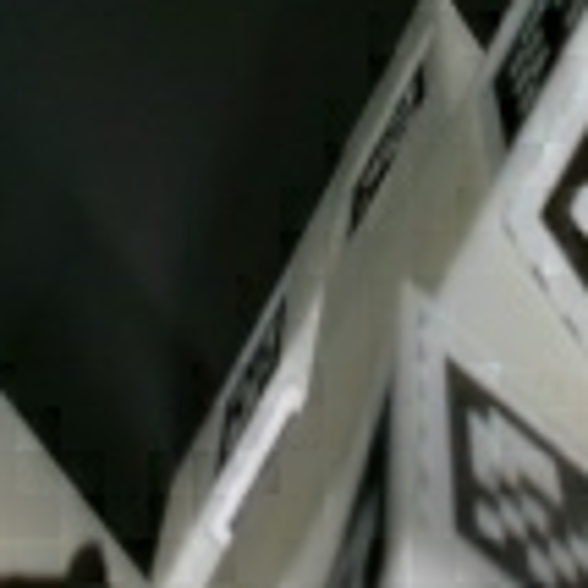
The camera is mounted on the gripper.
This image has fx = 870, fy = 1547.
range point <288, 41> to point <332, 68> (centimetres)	1
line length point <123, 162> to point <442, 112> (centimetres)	9
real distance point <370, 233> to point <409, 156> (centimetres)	1
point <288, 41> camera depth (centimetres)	19
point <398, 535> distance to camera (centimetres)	7
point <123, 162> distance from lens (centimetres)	20
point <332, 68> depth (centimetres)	19
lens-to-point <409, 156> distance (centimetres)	13
